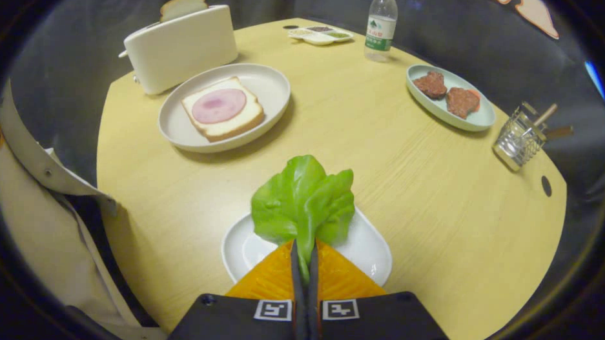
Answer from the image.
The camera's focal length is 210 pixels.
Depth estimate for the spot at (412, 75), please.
13.2 inches
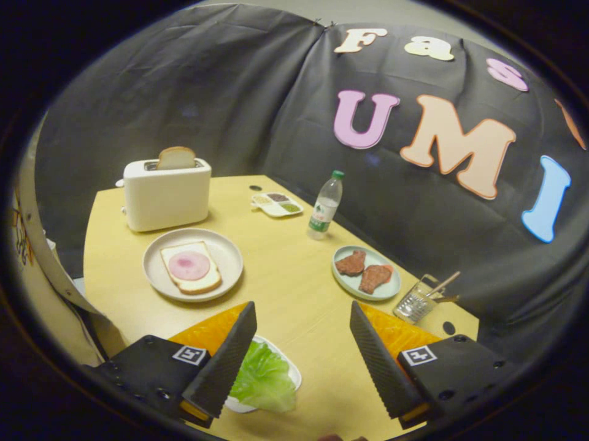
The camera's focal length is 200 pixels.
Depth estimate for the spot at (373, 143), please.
24.9 inches
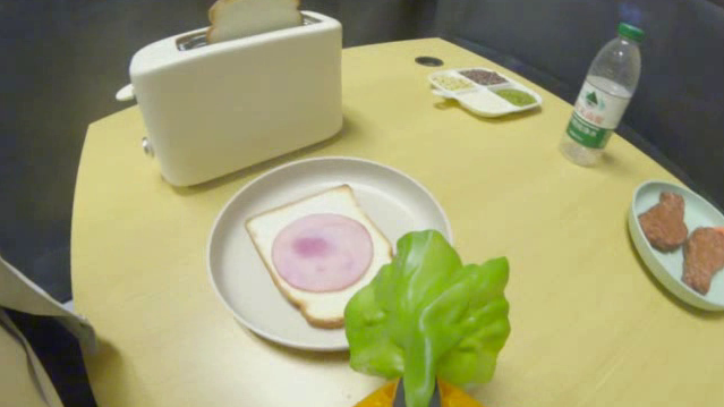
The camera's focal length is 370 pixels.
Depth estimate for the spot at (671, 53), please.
15.9 inches
